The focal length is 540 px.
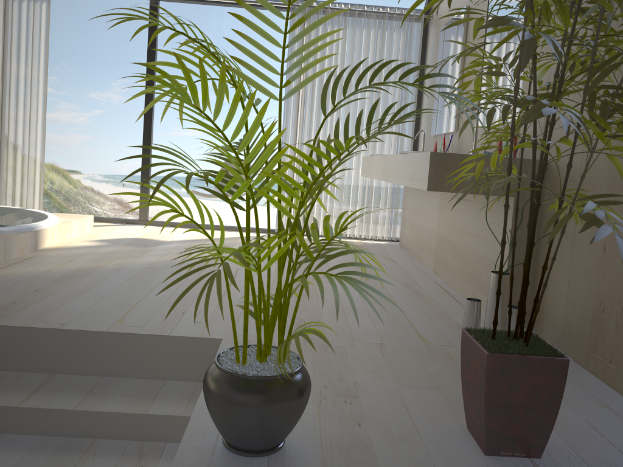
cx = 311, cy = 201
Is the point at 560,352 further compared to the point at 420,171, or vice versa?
the point at 420,171

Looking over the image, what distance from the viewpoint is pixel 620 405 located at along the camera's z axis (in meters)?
1.69

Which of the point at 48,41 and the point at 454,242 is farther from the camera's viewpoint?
the point at 48,41

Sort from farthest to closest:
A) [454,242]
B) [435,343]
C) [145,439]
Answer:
[454,242], [435,343], [145,439]

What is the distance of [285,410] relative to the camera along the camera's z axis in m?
1.19

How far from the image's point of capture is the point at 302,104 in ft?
15.9

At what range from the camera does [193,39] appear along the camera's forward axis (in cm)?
115

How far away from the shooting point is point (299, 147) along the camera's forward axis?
4892mm

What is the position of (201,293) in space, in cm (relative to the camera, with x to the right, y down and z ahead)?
(-21, 18, 102)

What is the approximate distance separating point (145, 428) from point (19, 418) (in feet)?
1.33

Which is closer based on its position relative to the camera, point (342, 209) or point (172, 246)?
point (172, 246)

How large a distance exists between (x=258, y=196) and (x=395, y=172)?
2.07 meters

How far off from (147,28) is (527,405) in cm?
1484

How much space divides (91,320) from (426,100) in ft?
11.6

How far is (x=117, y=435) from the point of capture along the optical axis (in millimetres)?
1763

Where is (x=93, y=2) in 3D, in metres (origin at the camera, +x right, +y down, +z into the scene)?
(-5.55, -5.06, 13.71)

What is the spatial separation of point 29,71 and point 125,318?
3.49m

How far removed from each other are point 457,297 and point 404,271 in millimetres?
679

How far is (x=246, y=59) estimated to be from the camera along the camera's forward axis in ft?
49.1

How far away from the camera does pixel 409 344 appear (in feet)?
6.98

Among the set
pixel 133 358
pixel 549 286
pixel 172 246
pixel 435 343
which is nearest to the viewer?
pixel 133 358

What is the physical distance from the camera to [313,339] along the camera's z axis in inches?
82.7

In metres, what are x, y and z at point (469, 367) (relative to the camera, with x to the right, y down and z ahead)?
(0.41, 0.43, 1.40)
